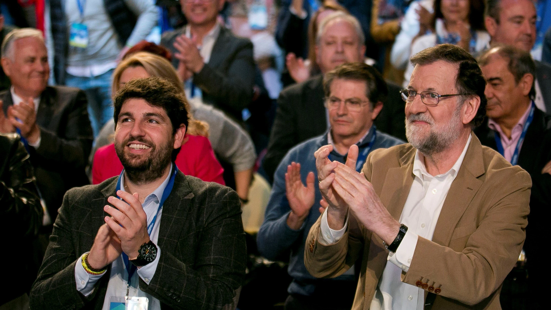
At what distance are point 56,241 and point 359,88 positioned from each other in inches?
72.7

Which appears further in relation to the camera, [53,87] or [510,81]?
[53,87]

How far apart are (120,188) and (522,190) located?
1.60m

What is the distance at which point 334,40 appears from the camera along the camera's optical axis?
4516 millimetres

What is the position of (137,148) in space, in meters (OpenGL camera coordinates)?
(-0.56, 0.03, -2.39)

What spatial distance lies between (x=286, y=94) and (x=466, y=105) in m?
2.08

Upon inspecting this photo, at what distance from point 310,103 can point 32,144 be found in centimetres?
189

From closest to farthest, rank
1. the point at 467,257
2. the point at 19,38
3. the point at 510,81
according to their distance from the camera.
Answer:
1. the point at 467,257
2. the point at 510,81
3. the point at 19,38

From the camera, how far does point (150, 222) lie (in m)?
2.35

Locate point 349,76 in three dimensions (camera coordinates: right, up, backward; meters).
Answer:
(0.43, 0.45, -3.39)

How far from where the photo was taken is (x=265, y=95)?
542 centimetres

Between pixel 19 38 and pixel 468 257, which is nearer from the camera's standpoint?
pixel 468 257

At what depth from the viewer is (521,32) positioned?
14.0 feet

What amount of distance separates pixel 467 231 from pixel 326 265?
0.57m

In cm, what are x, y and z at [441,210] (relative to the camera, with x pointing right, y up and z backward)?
(65, -22, -228)

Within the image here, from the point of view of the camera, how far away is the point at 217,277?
2262 millimetres

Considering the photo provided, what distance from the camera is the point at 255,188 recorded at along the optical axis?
442cm

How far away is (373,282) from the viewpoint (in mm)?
2340

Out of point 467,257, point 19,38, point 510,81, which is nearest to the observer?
point 467,257

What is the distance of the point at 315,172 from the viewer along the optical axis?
3.35 meters

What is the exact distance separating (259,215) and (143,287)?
224 centimetres

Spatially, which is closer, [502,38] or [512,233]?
[512,233]

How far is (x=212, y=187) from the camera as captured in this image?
2471 millimetres
